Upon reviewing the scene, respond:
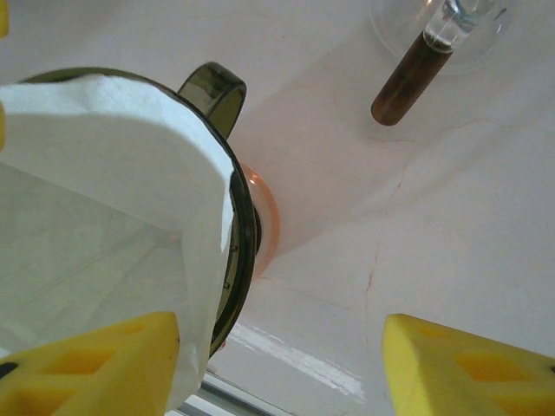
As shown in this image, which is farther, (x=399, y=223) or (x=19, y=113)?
(x=399, y=223)

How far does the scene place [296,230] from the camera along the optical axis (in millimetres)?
262

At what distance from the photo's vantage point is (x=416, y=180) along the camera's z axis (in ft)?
0.842

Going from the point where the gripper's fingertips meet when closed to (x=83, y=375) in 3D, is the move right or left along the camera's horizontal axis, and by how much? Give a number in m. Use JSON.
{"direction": "left", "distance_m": 0.036}

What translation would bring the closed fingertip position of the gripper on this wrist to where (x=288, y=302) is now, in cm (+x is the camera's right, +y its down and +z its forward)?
(0.8, 3.9, 16.8)

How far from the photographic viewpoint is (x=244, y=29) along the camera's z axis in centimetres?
26.8

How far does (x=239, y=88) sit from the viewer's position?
119 mm

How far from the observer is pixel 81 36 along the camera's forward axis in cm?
27.8

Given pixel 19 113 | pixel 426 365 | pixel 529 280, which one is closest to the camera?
pixel 426 365

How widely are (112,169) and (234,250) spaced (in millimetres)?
52

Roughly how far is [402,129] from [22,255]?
244 millimetres

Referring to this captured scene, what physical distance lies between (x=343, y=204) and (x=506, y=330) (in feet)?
0.497

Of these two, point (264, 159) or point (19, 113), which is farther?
point (264, 159)

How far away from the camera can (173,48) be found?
27.2 cm

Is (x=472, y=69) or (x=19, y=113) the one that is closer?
(x=19, y=113)

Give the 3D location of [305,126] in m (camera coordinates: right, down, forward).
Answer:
(0.023, -0.063, 0.263)

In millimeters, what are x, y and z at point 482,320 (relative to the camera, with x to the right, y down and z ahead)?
(154, 83, 251)

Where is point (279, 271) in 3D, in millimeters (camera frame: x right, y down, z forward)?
(3, 49, 262)

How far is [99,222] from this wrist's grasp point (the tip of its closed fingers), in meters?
0.085

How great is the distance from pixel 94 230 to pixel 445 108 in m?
0.249

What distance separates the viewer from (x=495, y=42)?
25.4 cm

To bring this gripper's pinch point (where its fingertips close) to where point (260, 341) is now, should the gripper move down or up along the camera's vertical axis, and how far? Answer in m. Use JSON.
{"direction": "down", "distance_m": 0.069}

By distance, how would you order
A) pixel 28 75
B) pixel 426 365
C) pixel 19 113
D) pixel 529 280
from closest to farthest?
pixel 426 365
pixel 19 113
pixel 529 280
pixel 28 75

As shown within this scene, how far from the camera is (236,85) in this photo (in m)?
0.116

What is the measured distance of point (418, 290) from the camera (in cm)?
25.5

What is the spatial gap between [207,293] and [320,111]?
0.206m
